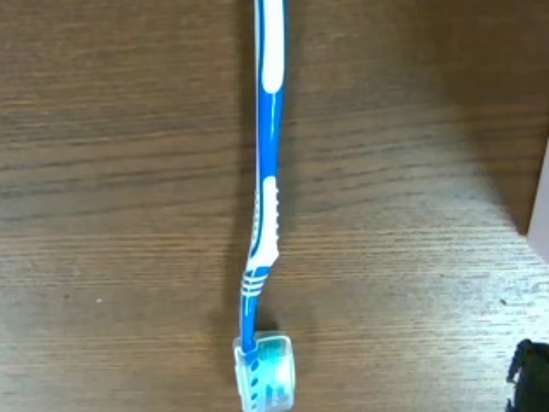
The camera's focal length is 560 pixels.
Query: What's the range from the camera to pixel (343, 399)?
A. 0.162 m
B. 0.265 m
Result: B
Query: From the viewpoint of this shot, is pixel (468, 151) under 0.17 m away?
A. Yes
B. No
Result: B
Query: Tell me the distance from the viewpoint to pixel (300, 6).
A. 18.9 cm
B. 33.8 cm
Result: A
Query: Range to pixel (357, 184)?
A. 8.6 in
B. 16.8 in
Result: A
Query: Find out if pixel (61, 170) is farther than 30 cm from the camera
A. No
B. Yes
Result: A
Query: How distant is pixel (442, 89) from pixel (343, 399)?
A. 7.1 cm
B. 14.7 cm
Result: B
